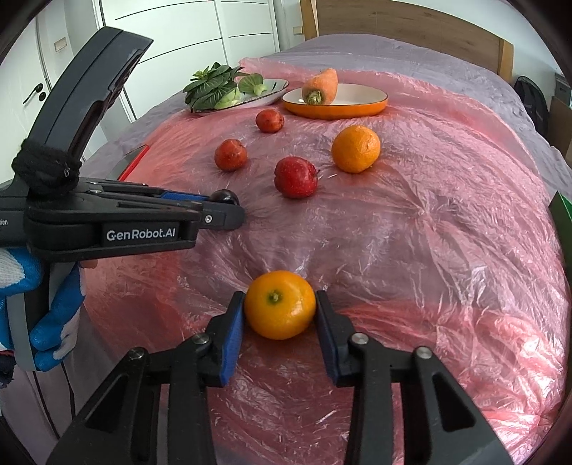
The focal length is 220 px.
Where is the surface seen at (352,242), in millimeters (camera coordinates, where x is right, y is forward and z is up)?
(44, 128, -2)

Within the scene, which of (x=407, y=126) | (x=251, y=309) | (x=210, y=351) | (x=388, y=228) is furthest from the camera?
(x=407, y=126)

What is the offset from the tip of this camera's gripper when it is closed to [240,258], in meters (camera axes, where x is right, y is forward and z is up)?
(-0.025, 0.005, 0.025)

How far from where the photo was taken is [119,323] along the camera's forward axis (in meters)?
0.109

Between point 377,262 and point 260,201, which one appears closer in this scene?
point 377,262

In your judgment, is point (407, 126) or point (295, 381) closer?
point (295, 381)

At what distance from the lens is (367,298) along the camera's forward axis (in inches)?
4.06

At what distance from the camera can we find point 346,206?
148mm

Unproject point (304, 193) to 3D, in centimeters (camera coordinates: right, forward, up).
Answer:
(1.8, 15.8, 3.4)

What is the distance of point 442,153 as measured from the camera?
0.164 metres

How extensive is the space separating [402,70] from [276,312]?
0.836 m

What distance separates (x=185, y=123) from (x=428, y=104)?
0.399 metres

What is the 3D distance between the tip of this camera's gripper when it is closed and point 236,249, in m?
0.042

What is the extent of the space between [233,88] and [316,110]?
0.509ft

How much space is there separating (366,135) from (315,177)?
59 mm

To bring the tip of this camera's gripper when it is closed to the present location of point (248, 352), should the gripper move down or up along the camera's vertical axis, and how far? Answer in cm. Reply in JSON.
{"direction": "down", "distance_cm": 1.8}

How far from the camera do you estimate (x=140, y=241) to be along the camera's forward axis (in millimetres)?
72

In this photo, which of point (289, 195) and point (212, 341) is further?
point (289, 195)

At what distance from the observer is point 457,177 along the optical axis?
0.141m

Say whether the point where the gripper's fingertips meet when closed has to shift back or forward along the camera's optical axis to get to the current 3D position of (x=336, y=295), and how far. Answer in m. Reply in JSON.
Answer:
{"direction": "back", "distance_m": 0.020}

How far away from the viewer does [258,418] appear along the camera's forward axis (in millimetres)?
73

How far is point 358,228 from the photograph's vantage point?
0.437 feet

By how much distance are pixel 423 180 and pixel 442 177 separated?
21 mm

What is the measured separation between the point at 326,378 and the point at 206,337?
0.055m

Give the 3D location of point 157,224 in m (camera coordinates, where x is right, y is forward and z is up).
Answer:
(-0.048, 0.077, 0.006)

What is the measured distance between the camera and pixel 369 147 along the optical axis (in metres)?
0.155

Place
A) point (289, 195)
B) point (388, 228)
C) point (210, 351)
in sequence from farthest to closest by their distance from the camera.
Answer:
point (289, 195) → point (388, 228) → point (210, 351)
